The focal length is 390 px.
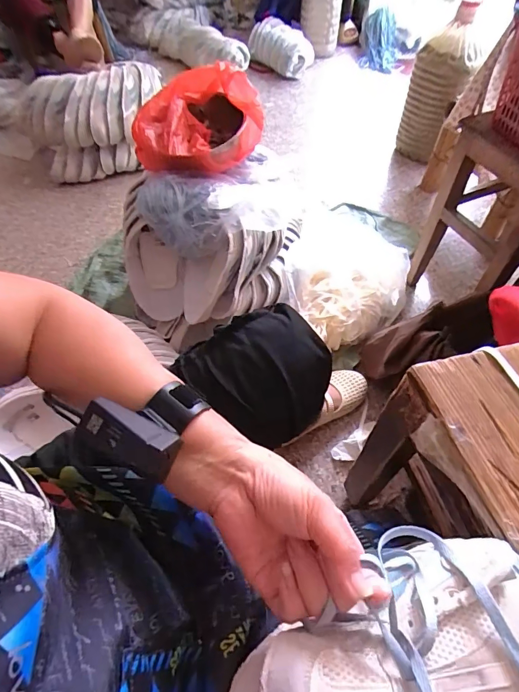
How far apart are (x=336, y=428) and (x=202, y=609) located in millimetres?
563

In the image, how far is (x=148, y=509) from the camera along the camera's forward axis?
1.130 feet

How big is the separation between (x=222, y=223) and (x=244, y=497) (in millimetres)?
577

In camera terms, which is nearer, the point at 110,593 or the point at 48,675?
the point at 48,675

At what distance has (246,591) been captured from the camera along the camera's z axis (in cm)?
30.3

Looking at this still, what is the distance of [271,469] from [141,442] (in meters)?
0.095

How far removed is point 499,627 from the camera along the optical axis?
23.1 centimetres

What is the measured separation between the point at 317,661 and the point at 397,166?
153.3 cm

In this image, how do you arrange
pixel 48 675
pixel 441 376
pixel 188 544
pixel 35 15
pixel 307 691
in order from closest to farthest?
1. pixel 48 675
2. pixel 307 691
3. pixel 188 544
4. pixel 441 376
5. pixel 35 15

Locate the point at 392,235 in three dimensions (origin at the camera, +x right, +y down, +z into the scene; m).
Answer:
(0.405, -0.337, 1.189)

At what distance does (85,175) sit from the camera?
128.3cm

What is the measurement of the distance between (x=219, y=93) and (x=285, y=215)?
0.998ft

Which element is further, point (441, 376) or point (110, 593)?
point (441, 376)

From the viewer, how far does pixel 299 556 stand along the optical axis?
0.268m

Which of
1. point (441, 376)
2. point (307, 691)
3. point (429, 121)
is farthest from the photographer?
point (429, 121)

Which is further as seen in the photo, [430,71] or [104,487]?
[430,71]

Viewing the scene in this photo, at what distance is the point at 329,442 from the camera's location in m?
0.823

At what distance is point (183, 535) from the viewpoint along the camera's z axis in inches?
13.34

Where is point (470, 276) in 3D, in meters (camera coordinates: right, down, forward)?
(0.567, -0.186, 1.049)

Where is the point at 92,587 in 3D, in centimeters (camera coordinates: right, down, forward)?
(-10.5, 15.1, 24.4)

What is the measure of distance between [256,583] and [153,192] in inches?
27.84

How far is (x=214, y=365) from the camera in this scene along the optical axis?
1.267 feet

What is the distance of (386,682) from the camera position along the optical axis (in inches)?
9.30
